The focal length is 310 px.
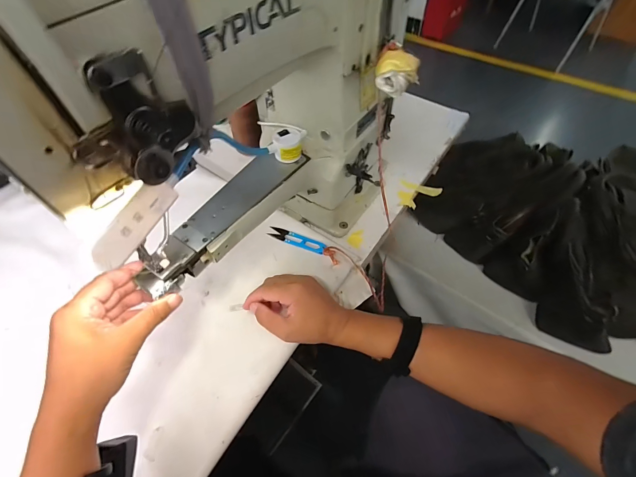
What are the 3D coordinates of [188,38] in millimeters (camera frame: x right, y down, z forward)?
(-82, -126, 195)

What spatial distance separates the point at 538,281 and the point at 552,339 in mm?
161

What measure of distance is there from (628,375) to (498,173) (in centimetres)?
45.4

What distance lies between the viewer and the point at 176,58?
0.19 meters

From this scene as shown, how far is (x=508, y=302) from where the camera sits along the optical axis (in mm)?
666

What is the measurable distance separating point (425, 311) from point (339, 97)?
2.050 feet

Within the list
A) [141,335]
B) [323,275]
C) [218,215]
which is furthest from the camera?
[323,275]

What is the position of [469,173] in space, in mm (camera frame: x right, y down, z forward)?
(348, -151, 709)

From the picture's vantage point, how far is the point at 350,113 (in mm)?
390

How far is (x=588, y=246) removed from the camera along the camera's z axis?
1.850ft

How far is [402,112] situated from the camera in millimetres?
737

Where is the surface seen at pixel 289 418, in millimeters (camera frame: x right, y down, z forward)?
(-98, 613, 1048)

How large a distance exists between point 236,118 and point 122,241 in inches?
17.70

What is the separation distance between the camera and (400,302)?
2.697 ft

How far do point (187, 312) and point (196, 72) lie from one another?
0.33m

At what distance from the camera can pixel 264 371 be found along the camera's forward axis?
15.72 inches

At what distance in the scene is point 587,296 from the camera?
1.672 ft

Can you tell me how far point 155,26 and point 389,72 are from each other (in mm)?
215

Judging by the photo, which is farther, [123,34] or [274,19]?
[274,19]

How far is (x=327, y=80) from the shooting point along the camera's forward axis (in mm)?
348

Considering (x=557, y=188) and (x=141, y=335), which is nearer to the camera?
(x=141, y=335)

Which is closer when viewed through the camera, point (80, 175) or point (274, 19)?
point (80, 175)

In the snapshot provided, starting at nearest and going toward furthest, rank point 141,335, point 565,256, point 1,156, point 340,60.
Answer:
point 1,156, point 141,335, point 340,60, point 565,256
